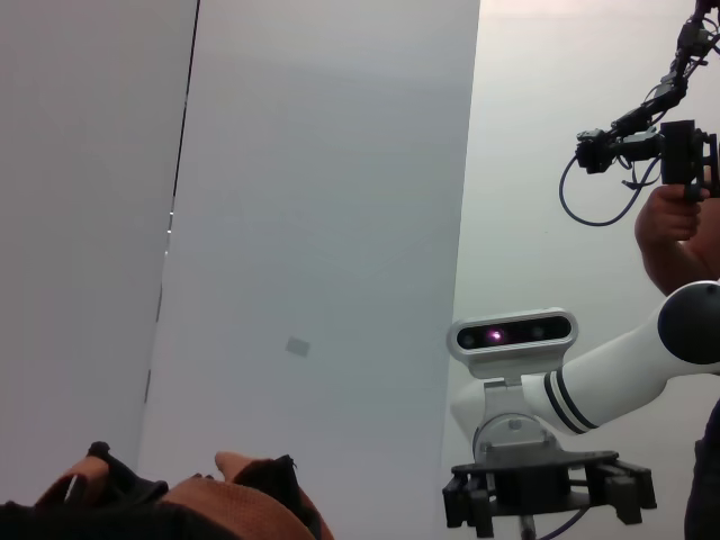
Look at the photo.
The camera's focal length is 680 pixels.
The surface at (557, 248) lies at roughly 211.0 cm from the camera.
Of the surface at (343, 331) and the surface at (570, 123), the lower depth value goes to the surface at (343, 331).
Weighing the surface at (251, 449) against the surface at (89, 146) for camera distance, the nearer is the surface at (89, 146).
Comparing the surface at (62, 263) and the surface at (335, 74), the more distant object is the surface at (335, 74).
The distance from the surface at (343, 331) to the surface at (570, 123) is 145.2 cm.
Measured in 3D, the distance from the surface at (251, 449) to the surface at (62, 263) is 35.0 cm.
